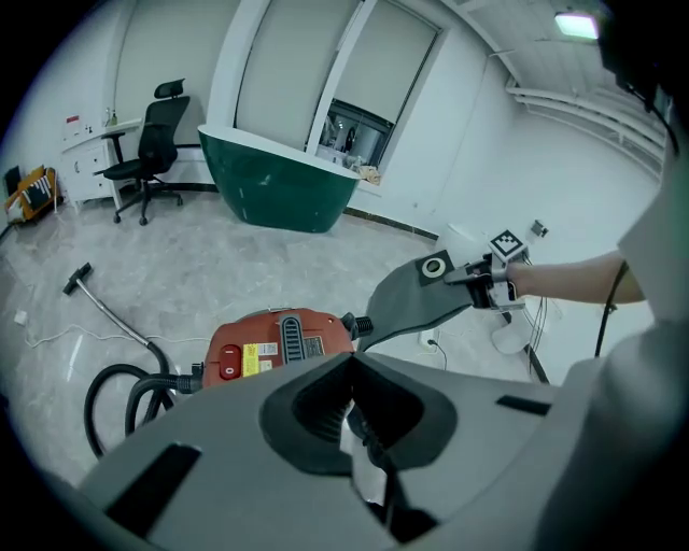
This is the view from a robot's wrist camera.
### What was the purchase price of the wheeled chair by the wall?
The price of the chair cannot be determined from the photo.

### Report the depth value at the spot at 424,254. Round it.
About 189 cm.

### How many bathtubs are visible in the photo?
One bathtub.

### Tell me how far it is between the green tub at 285,182 and the spot at 308,312. Round it.
About 97 cm.

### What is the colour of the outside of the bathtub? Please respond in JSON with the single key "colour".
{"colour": "green"}

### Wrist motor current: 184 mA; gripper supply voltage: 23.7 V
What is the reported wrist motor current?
184 mA.

